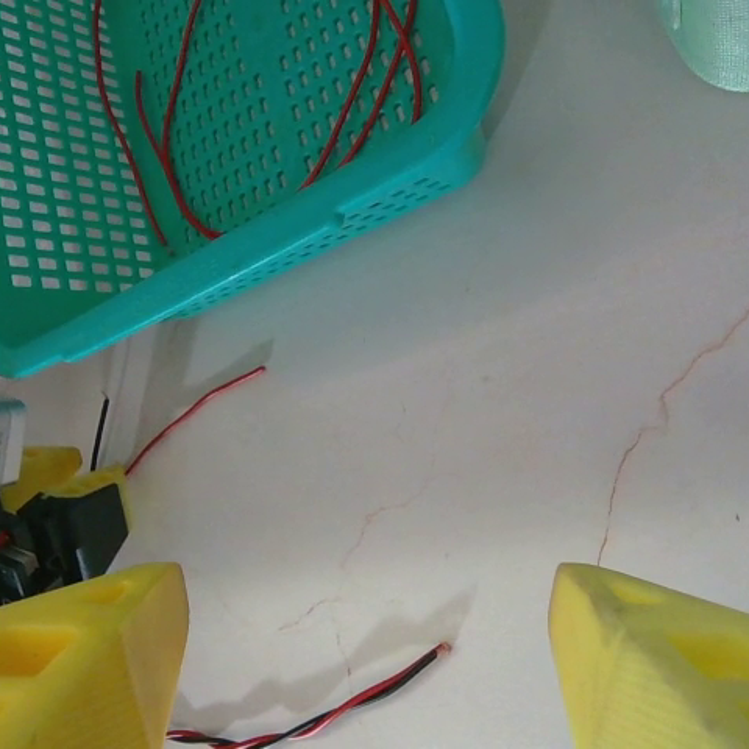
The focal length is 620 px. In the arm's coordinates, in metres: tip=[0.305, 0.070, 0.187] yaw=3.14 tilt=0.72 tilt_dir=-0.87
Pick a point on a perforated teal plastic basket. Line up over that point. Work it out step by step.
Perforated teal plastic basket: at (70, 272)
Going straight down, the gripper lands at: (584, 483)
Error right in the picture: about -0.245 m
Error up in the picture: about 0.101 m
Picture right, in the arm's axes = (cos(yaw), sin(yaw)) = (cos(3.14), sin(3.14)) = (-1.000, 0.002)
Picture up, in the arm's axes = (-sin(yaw), cos(yaw)) = (-0.002, -1.000)
Move = error right * picture right + error up * picture up = -0.245 * (-1.000, 0.002) + 0.101 * (-0.002, -1.000) = (0.245, -0.101) m
Goal = tip + move = (0.305, 0.070) + (0.245, -0.101) = (0.550, -0.031) m
Distance to move = sqrt(0.245^2 + (-0.101)^2) = 0.265 m
Lined up already (within 0.02 m)? 0.265 >= 0.02, so no
